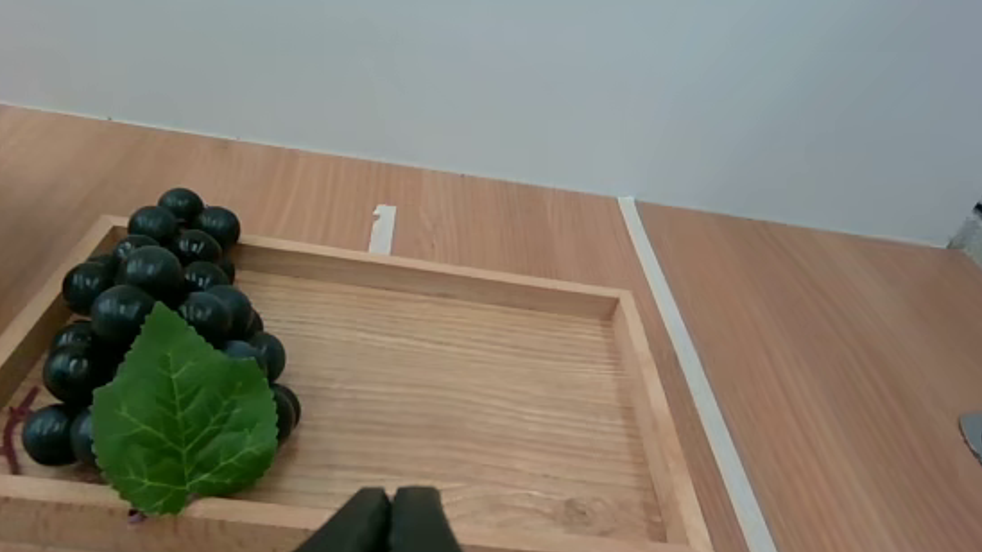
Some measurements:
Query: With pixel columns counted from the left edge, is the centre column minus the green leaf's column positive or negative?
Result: positive
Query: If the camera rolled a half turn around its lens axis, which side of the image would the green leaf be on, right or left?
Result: right
